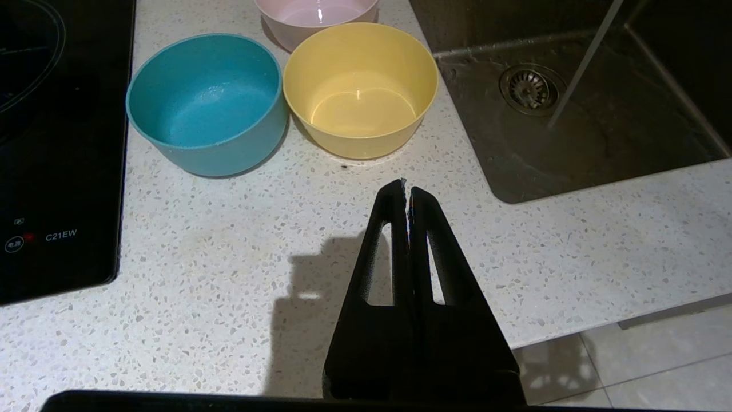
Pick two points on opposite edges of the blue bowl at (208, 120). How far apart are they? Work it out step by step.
True span ≈ 11.6 cm
Endpoints: (194, 37), (218, 176)
Span in pixels = sqrt((218 - 194)^2 + (176 - 37)^2) = 141 px
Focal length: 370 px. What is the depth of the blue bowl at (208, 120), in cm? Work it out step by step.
Distance = focal length * true span / span in pixels = 370 * 11.6 / 141 = 30.4 cm
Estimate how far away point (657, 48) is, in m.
0.37
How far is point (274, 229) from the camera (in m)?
0.29
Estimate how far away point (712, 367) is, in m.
0.95
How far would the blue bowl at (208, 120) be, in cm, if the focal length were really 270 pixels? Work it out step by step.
Distance = focal length * true span / span in pixels = 270 * 11.6 / 141 = 22.2 cm
